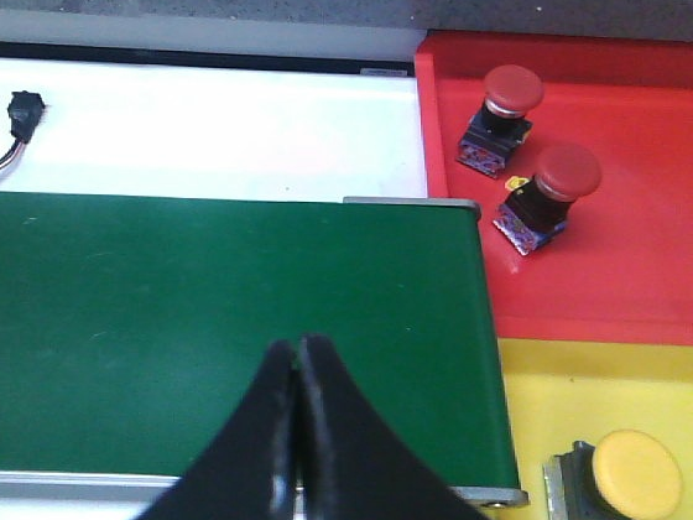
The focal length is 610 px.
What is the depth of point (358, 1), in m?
0.428
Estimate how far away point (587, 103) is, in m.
0.483
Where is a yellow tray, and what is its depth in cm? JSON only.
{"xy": [571, 389], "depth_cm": 36.1}
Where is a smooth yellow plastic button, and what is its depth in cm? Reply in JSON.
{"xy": [636, 472], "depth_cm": 26.5}
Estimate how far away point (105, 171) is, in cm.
43.8
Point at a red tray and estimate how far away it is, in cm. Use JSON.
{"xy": [611, 280], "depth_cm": 39.8}
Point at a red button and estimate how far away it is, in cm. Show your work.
Pixel: (515, 88)
Endpoints: (485, 88), (542, 88)
Size in pixels = 542 - 485 = 57 px
Actual size ≈ 3.5 cm
Distance = focal length · actual size / size in pixels = 610 · 3.5 / 57 = 37.5 cm
